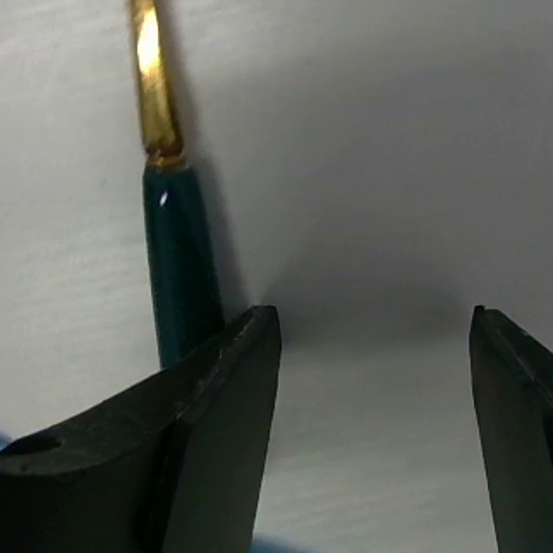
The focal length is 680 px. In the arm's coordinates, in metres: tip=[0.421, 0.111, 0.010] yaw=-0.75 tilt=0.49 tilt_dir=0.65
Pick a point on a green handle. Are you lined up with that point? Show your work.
Green handle: pixel (164, 222)
Spot straight below the gripper: (370, 312)
Error right in the picture: about -0.042 m
Error up in the picture: about 0.025 m
Picture right, in the arm's axes = (cos(yaw), sin(yaw)) = (cos(-0.75), sin(-0.75)) = (0.732, -0.682)
Picture up, in the arm's axes = (-sin(yaw), cos(yaw)) = (0.682, 0.732)
Move = error right * picture right + error up * picture up = -0.042 * (0.732, -0.682) + 0.025 * (0.682, 0.732) = (-0.014, 0.047) m
Target = tip + move = (0.421, 0.111) + (-0.014, 0.047) = (0.407, 0.158) m
Length of the move = sqrt((-0.014)^2 + 0.047^2) = 0.049 m
Lined up (within 0.02 m)? 0.049 >= 0.02, so no
